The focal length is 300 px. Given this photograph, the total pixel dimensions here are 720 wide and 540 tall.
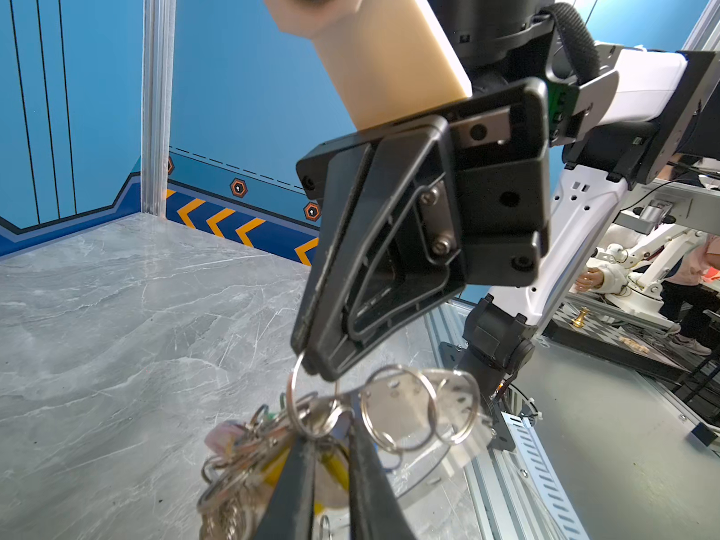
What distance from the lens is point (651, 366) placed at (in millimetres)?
795

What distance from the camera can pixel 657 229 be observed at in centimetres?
108.8

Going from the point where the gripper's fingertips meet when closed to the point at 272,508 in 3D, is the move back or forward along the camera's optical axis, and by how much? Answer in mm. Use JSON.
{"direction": "back", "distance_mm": 32}

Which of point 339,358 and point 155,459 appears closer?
point 339,358

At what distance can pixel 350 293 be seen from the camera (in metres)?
0.094

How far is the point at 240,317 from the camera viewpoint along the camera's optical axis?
18.91 inches

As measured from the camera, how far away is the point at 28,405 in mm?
265

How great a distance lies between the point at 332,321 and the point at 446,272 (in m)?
0.059

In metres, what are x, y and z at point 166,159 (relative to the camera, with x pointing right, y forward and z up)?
(-0.485, 0.708, 0.259)

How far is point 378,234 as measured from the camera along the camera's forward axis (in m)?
0.100

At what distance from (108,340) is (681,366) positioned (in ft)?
3.875

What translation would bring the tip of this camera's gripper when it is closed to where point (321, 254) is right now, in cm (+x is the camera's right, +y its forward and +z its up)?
(-0.4, 0.6, 5.4)

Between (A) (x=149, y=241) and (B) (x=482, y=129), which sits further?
(A) (x=149, y=241)

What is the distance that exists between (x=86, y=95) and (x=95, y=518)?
0.642 metres

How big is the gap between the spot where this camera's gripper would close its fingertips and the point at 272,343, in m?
0.385

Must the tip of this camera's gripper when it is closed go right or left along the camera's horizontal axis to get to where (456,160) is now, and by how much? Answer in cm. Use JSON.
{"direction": "right", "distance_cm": 4.7}

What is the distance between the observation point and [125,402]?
301 mm

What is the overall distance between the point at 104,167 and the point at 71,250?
0.691 ft

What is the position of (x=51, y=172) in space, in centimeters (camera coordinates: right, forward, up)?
(-54.9, 48.4, 16.2)

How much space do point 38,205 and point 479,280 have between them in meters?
0.712

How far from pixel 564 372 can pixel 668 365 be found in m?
0.320

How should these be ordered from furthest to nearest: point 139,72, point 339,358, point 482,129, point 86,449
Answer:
point 139,72
point 86,449
point 482,129
point 339,358

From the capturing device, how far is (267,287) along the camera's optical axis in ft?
1.904

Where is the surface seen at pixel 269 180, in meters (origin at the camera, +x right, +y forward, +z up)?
(-0.227, 0.727, 0.207)

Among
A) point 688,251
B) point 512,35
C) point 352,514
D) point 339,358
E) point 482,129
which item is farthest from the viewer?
point 688,251

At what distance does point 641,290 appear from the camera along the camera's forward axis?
116.1cm

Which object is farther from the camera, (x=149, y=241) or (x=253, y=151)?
(x=253, y=151)
